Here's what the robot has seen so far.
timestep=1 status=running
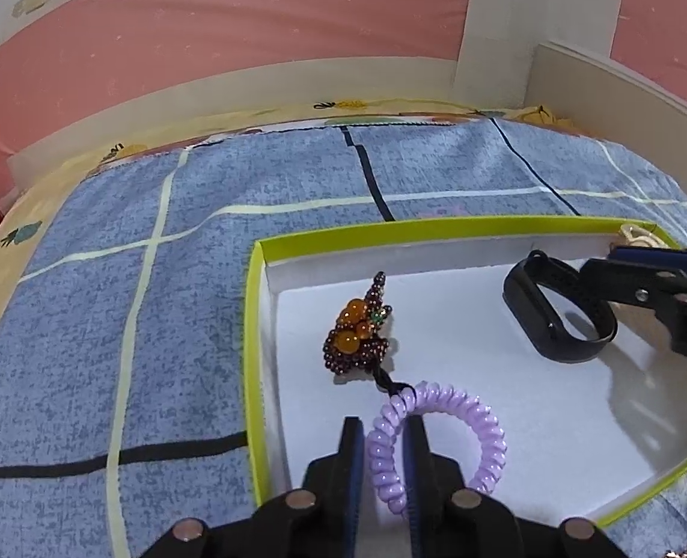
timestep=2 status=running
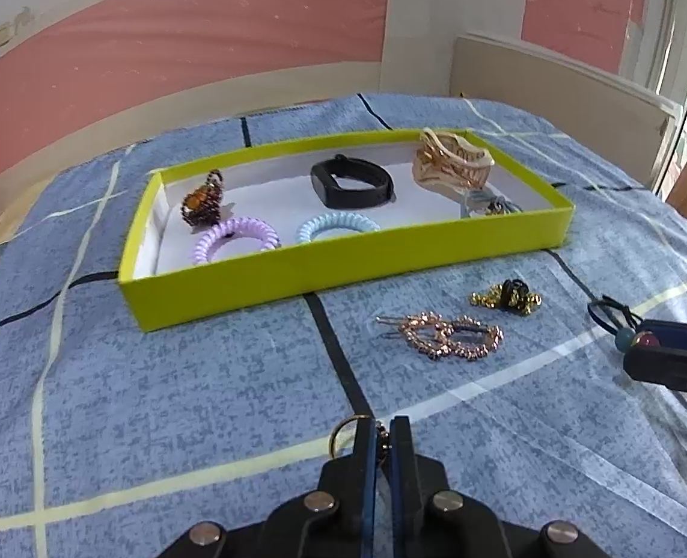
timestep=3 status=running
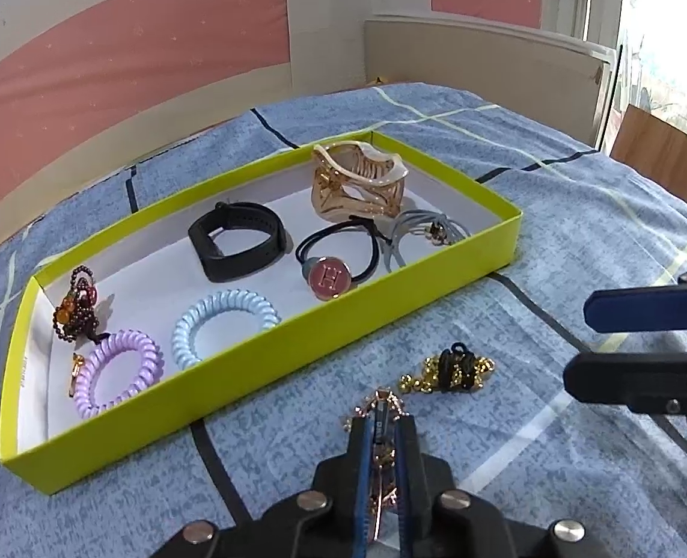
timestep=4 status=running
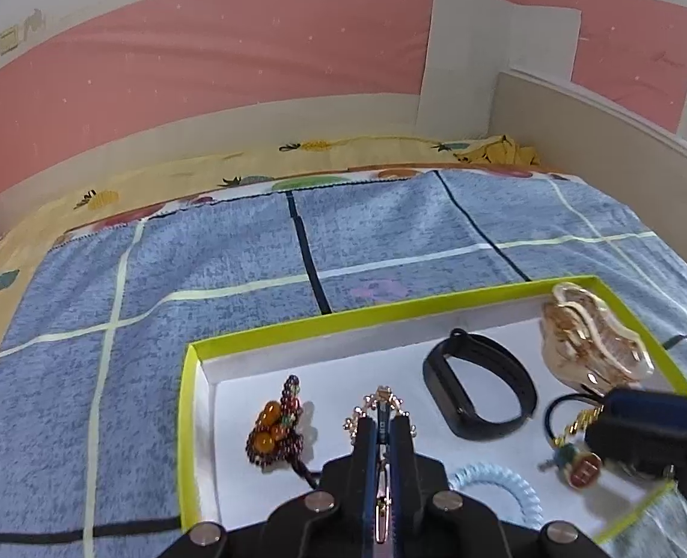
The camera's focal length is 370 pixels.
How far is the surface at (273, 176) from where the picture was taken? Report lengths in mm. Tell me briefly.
Estimated at 1076 millimeters.
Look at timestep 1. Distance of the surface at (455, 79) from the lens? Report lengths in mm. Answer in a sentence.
The surface at (455, 79) sits about 1157 millimeters away.
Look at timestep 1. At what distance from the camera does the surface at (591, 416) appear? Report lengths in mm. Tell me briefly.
Estimated at 128 millimeters.
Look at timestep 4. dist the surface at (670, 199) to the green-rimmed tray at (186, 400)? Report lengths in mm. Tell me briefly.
997 millimeters
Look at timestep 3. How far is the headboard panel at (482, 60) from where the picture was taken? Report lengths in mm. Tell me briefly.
Around 848 millimeters.
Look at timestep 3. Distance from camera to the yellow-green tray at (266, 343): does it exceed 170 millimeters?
Nope.
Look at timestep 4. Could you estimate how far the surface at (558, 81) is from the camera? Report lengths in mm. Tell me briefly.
Around 930 millimeters.
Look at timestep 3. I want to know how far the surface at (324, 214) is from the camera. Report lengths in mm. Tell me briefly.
Somewhere near 232 millimeters.
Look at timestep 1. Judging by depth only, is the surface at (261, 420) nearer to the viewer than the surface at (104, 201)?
Yep.
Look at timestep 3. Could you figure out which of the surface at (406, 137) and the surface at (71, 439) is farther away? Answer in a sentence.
The surface at (406, 137), it's more distant.
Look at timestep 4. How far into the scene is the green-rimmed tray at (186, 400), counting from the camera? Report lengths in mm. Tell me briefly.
Close to 155 millimeters.
